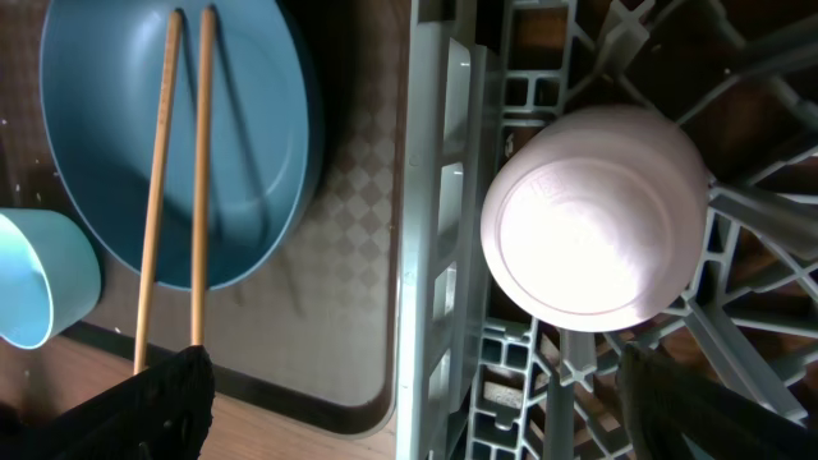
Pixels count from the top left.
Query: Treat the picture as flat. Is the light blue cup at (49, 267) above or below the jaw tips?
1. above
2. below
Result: 1
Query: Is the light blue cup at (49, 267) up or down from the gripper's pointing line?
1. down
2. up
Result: 1
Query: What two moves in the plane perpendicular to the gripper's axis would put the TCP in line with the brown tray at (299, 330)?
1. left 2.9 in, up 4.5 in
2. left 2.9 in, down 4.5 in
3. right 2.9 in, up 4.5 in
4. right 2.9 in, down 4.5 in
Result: 2
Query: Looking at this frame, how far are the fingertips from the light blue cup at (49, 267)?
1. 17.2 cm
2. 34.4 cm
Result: 2
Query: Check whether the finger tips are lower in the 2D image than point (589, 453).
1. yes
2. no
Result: 2
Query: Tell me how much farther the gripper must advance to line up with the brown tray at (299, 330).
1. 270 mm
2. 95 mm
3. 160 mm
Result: 3
